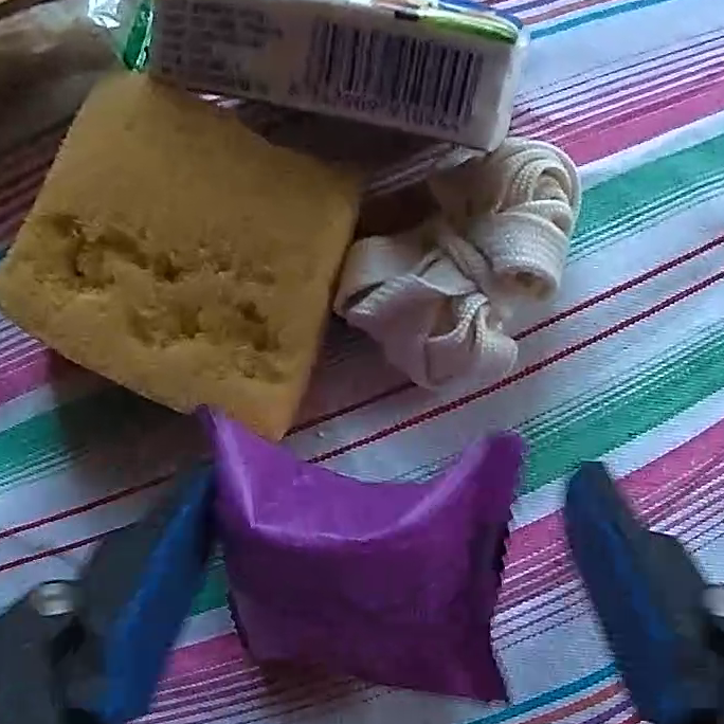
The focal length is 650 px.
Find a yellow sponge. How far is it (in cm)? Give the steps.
Position in the image: (174, 256)
Opposite edges: (125, 385), (251, 131)
Span in the image = √((251 − 125)² + (385 − 131)²) = 284 px
Real span ≈ 5.5 cm
Distance from the camera = focal length × real span / span in the image = 650 × 5.5 / 284 = 12.6 cm
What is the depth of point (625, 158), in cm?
15.2
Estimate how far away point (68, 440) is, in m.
0.141
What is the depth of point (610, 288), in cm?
14.4
